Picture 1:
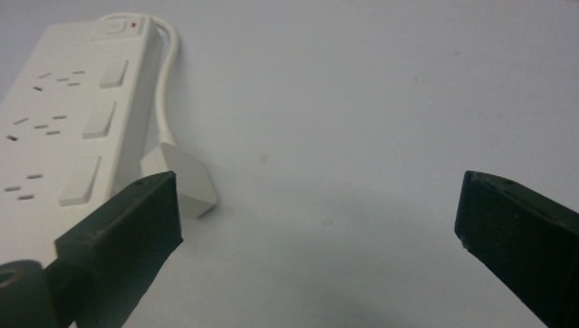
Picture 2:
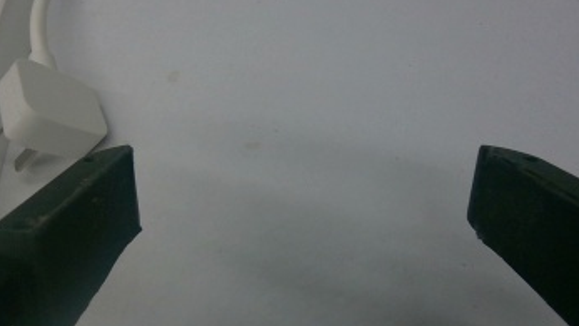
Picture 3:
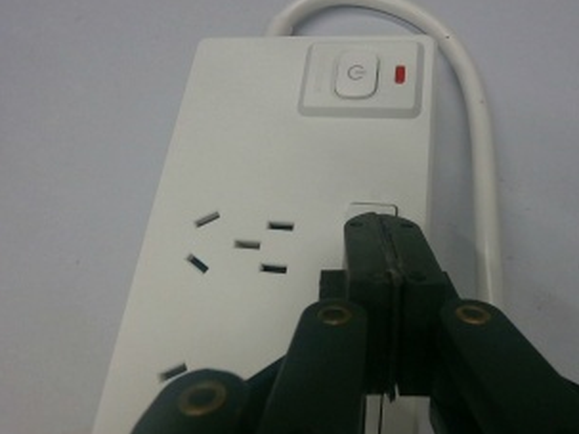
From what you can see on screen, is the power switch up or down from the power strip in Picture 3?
up
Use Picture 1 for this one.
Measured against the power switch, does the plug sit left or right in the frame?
right
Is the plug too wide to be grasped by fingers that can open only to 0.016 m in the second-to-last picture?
yes
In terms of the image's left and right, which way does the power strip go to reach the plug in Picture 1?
right
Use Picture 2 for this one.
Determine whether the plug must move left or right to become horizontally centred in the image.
right
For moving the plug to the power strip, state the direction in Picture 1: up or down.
up
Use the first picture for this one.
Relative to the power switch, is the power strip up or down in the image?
up
